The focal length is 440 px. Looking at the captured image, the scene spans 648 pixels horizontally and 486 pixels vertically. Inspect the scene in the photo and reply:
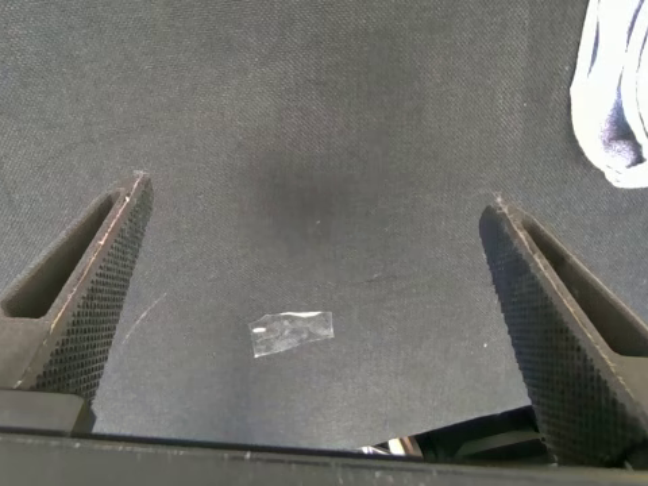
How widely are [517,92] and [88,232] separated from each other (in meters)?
0.253

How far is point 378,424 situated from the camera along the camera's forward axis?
1.219 feet

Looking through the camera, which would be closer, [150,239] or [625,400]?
[625,400]

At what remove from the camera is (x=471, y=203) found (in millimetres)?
295

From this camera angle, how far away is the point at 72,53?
203 mm

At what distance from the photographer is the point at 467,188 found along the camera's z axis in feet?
0.949

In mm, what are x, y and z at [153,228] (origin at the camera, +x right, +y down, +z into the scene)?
(-103, -9, 254)

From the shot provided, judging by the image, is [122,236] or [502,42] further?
[502,42]

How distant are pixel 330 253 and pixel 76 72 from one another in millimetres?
179

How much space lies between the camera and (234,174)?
0.821ft

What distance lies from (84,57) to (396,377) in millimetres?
304

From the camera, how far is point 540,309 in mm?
99

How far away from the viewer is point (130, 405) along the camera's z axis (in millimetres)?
310

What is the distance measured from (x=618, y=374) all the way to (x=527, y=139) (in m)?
0.233

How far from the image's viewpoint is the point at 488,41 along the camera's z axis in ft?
0.820

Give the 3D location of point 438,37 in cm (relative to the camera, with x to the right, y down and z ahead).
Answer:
(6.1, -11.1, 24.3)

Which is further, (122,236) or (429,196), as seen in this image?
(429,196)

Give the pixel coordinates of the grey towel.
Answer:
(645, 95)
